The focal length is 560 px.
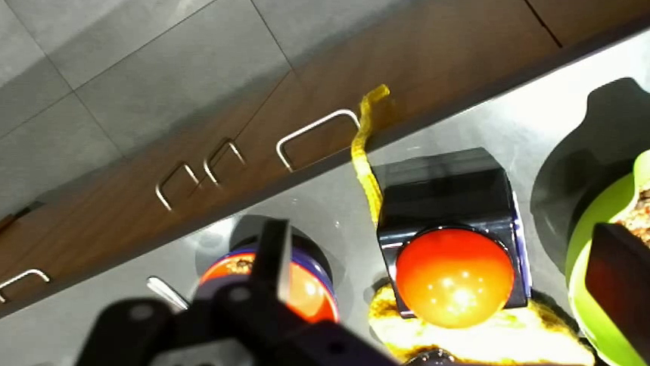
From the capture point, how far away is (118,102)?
1621mm

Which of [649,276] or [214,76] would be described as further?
[214,76]

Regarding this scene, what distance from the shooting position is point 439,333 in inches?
20.14

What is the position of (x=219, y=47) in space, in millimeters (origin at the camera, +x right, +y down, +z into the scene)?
(-280, -359, 1480)

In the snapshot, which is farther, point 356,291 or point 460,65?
point 460,65

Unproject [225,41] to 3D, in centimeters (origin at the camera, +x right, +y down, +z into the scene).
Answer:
(-26.0, -37.3, 147.0)

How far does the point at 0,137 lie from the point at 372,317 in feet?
5.397

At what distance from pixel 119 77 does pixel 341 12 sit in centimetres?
67.0

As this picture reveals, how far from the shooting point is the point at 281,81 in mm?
1294

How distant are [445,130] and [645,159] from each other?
6.12 inches

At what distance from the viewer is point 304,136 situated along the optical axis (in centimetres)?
68.4

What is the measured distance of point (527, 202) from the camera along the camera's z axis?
1.595ft

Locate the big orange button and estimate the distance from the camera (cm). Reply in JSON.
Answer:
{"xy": [455, 277], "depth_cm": 40.5}

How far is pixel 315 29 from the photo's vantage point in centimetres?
140.4

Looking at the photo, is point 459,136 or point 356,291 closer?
point 459,136

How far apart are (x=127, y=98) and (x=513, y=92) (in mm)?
1379

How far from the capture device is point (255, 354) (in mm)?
103

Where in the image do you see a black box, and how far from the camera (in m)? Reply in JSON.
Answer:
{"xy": [440, 192], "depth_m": 0.471}

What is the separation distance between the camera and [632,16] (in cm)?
42.5
